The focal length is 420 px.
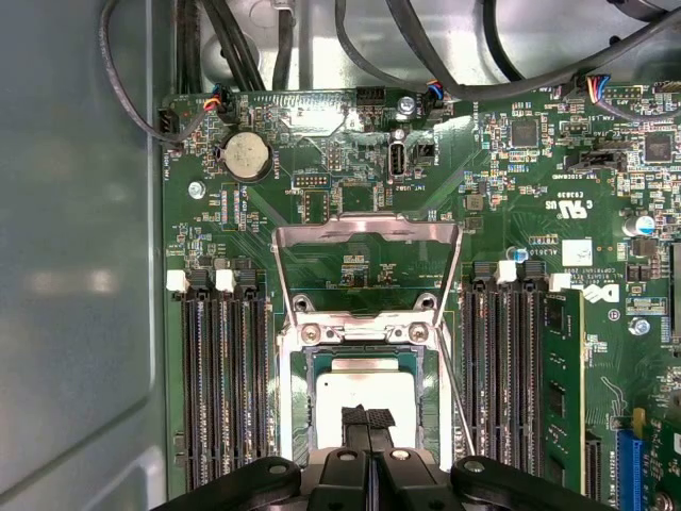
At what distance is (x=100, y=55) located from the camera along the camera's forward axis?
0.148 meters

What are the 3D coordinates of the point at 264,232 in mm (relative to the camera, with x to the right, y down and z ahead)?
(-34, -13, 186)

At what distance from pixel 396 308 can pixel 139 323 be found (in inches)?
4.29

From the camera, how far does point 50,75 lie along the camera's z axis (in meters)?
0.123

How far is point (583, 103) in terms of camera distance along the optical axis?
184mm

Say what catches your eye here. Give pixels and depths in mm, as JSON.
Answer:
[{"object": "cpu cover", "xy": [367, 228], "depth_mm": 181}, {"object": "green module", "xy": [563, 395], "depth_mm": 163}]

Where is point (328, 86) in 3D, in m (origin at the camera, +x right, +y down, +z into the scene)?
(-0.006, -0.084, 0.202)

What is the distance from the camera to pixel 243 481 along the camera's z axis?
96 mm

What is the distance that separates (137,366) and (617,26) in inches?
10.44

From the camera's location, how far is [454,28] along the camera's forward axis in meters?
0.200

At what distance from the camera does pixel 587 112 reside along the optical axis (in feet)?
0.603

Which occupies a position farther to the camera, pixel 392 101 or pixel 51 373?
pixel 392 101

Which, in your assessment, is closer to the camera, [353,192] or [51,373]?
[51,373]

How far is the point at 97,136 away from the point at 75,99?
0.015m

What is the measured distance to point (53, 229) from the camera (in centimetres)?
12.4

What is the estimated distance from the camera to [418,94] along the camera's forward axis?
7.32 inches

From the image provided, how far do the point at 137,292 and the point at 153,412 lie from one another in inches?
2.12

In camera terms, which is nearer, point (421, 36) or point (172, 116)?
point (421, 36)
